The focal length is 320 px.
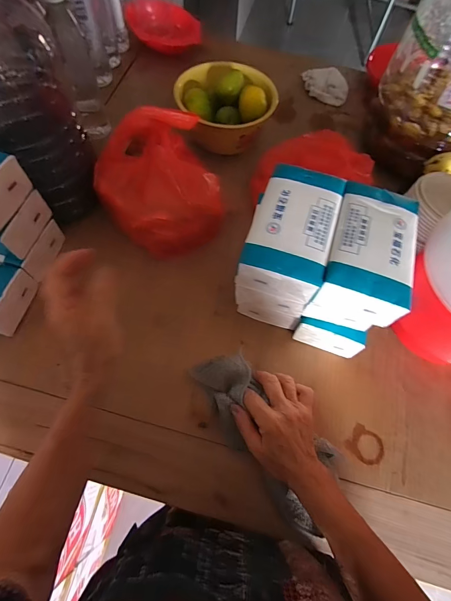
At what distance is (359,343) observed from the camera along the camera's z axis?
16.78 inches

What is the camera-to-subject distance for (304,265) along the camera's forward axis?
0.336 metres

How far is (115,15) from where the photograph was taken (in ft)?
2.195

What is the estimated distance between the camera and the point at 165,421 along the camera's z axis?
40.3 cm

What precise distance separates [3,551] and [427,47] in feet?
2.585

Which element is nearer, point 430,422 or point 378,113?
point 430,422

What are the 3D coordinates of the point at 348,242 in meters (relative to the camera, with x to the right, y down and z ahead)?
(0.133, -0.063, 0.345)

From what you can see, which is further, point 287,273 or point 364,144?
point 364,144

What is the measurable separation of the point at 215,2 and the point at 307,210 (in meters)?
2.207

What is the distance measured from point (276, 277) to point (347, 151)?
31.6cm

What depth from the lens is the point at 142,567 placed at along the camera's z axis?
0.891ft

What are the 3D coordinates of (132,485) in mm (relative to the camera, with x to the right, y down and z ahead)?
(-113, 225, 388)

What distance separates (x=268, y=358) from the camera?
0.469 metres

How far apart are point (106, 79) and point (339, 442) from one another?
832mm

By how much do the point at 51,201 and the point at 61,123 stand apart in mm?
120

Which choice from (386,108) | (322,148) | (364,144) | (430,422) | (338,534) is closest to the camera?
(338,534)

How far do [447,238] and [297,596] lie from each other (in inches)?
14.53

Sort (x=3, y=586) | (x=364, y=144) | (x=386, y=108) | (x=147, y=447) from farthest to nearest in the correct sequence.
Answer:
1. (x=364, y=144)
2. (x=386, y=108)
3. (x=147, y=447)
4. (x=3, y=586)

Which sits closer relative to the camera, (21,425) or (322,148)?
(21,425)

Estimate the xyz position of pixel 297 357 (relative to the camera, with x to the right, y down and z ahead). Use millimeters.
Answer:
(105, 84, 469)

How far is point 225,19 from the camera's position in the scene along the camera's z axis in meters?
1.965

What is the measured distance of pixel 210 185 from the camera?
50.8cm

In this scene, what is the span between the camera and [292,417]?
0.376 m
